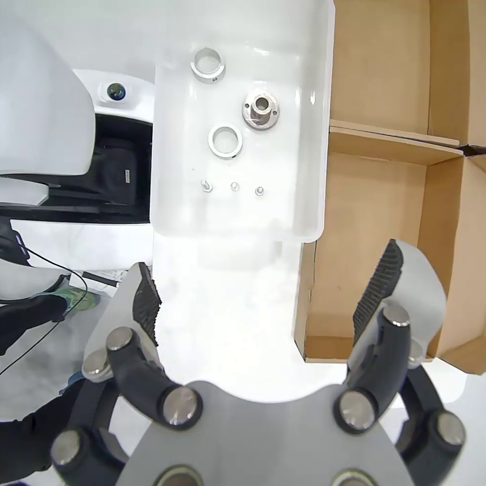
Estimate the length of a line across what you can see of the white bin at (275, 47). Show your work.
Real span ≈ 19.2 cm
Edge pixels: (155, 113), (328, 121)
Span in the image = √((328 - 155)² + (121 - 113)²) = 173 px
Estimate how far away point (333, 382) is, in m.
0.400
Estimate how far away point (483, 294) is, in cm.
42.2
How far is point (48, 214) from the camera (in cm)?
66.3
